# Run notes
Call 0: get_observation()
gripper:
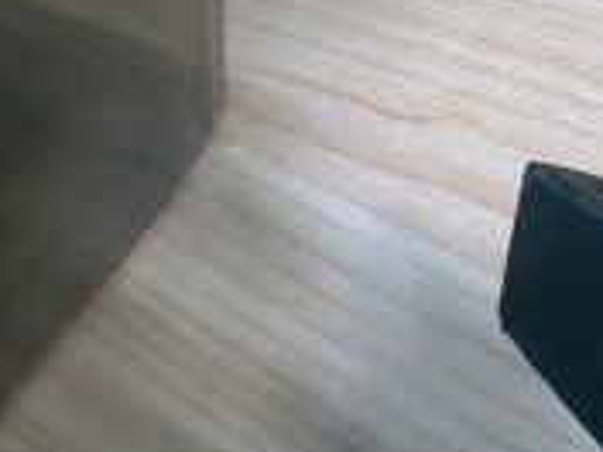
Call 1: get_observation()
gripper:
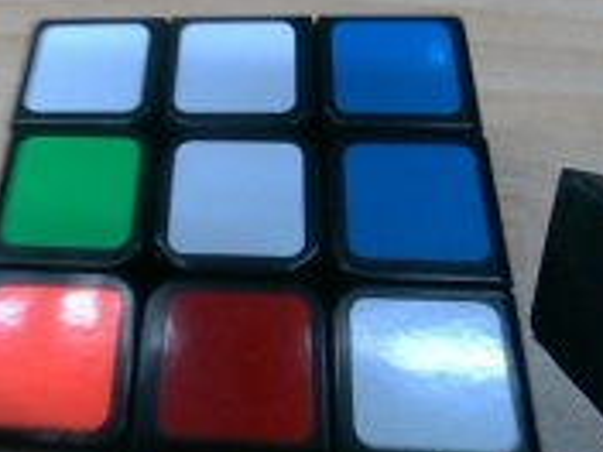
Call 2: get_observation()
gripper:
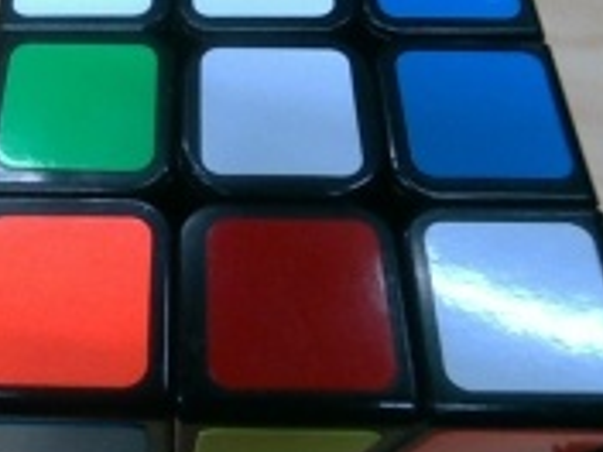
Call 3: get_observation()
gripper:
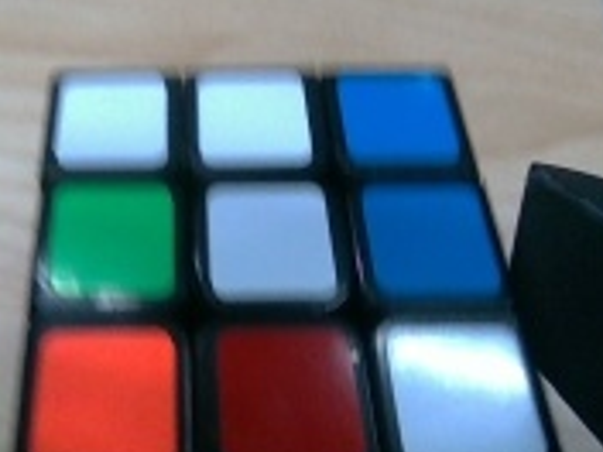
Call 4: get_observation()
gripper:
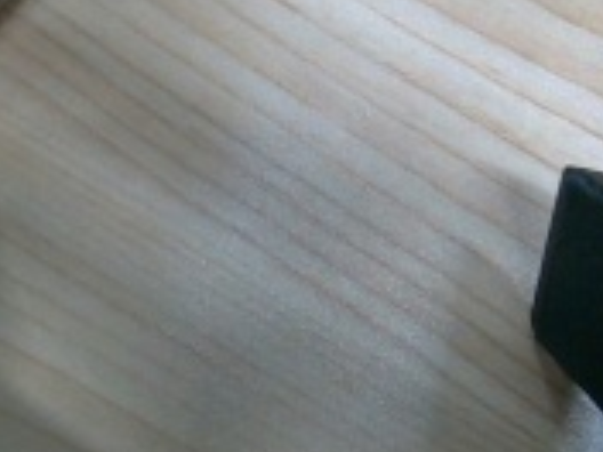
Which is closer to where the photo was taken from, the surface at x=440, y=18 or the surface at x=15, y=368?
Should be the surface at x=15, y=368.
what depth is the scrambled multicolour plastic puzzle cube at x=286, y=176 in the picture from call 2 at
Close to 0.067 meters.
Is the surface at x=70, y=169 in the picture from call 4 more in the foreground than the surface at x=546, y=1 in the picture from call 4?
Yes
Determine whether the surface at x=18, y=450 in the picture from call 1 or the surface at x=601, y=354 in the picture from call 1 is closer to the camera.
Closer: the surface at x=18, y=450 in the picture from call 1
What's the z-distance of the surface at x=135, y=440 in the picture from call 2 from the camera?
About 0.062 meters from the camera.
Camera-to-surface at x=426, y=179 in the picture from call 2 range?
Maybe 0.068 meters.
